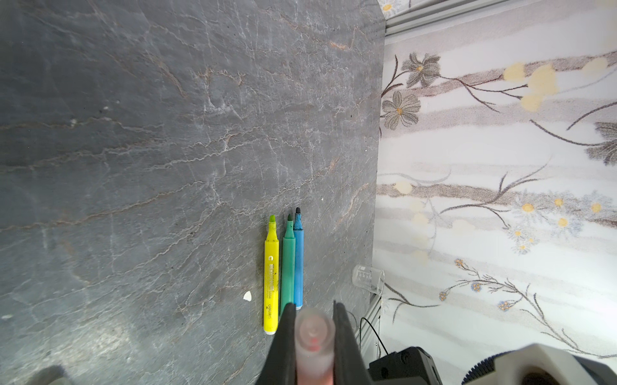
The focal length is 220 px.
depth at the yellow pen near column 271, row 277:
22.6cm
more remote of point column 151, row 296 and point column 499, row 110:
point column 499, row 110
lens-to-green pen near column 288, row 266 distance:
25.0cm
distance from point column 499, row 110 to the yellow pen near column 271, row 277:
60.1cm
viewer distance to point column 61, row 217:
10.9cm
